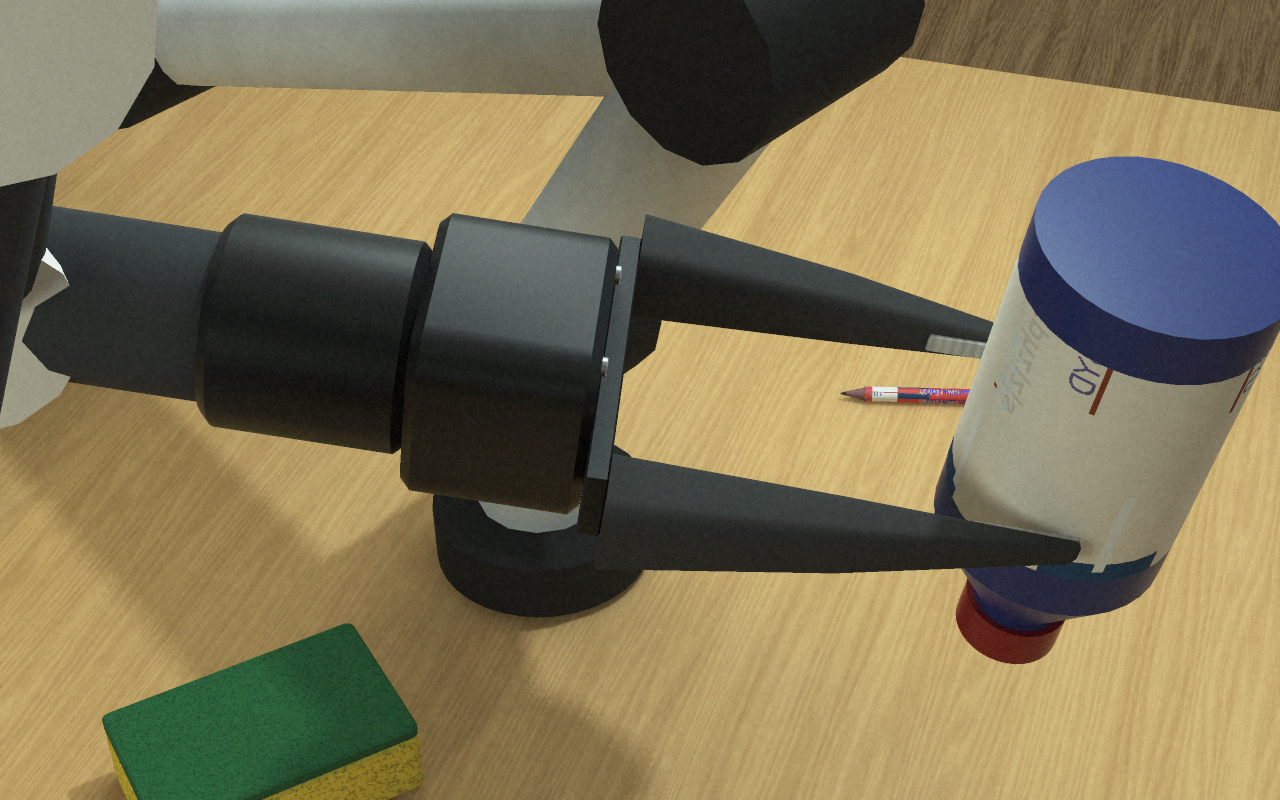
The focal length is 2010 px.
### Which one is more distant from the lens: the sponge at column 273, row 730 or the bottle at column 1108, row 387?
The sponge sits farther back.

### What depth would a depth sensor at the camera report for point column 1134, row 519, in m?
0.502 m from the camera.

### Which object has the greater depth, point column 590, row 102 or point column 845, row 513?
Point column 590, row 102.

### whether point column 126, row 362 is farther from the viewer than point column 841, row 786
nope

